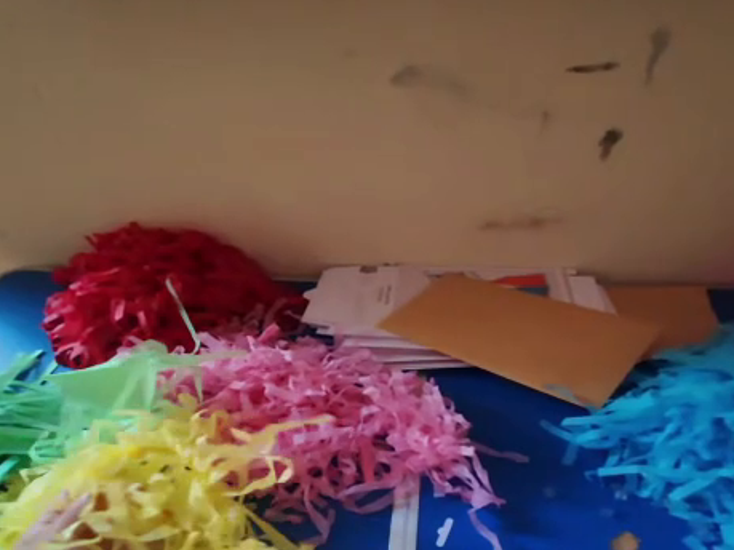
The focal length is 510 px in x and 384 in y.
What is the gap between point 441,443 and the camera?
1.305 ft

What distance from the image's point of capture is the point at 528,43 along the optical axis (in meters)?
0.519

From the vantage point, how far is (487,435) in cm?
45.1

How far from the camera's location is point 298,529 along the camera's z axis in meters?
0.355

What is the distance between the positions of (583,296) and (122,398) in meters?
0.520

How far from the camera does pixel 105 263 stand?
0.633 metres

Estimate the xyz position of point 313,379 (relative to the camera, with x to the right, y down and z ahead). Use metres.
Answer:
(-0.049, 0.124, 0.445)

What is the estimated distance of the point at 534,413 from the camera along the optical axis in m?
0.467

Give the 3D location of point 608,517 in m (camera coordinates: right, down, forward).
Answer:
(0.202, 0.260, 0.360)

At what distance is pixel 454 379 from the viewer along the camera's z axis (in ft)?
1.710

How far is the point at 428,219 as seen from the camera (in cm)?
64.9

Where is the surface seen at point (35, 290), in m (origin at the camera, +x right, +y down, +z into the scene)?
(-0.431, 0.031, 0.680)

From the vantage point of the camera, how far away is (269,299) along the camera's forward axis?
0.644 m

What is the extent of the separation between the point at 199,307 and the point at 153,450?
10.66 inches
